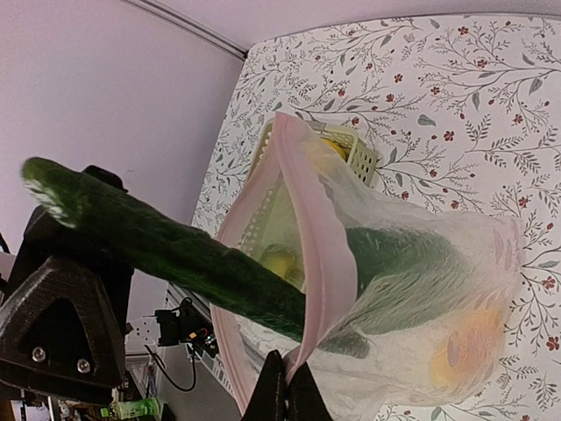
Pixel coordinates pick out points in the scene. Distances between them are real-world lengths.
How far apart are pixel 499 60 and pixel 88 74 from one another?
0.85 m

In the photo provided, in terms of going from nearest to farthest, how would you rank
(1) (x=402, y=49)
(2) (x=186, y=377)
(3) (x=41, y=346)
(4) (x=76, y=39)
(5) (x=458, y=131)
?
(3) (x=41, y=346) → (5) (x=458, y=131) → (1) (x=402, y=49) → (4) (x=76, y=39) → (2) (x=186, y=377)

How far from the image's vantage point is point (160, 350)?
859 millimetres

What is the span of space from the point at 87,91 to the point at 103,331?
2.408 ft

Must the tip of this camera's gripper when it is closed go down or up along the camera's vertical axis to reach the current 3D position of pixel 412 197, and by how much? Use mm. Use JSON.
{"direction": "up", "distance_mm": 68}

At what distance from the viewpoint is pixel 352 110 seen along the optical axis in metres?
0.50

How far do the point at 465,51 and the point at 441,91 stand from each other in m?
0.09

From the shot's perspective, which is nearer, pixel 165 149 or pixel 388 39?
pixel 388 39

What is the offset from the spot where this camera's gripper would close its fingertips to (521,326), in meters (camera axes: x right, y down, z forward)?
(0.290, 0.091, 0.170)

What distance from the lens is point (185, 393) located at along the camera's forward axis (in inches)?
28.72

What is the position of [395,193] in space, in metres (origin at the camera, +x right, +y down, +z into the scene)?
(0.169, -0.023, 0.423)

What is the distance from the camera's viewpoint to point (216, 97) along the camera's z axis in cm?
84.1

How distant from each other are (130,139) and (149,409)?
88.1cm

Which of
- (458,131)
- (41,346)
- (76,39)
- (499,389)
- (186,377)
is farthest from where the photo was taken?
(186,377)

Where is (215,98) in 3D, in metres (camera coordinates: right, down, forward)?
(-0.200, -0.329, 0.838)

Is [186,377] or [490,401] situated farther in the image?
[186,377]

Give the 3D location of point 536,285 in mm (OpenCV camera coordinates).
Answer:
(306, 92, 261)

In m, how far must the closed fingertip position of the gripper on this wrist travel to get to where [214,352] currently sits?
0.65

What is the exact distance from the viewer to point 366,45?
0.50 metres

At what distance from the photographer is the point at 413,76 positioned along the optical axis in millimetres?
426

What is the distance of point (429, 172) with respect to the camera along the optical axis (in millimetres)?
391

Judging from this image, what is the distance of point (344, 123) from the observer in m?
0.51

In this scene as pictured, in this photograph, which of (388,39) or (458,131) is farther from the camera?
(388,39)

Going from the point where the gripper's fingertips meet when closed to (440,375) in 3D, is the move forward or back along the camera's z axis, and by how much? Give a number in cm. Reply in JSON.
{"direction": "forward", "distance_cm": 18.2}

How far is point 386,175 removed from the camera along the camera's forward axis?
0.44 metres

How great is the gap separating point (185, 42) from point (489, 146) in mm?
783

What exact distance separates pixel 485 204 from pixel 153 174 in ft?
2.51
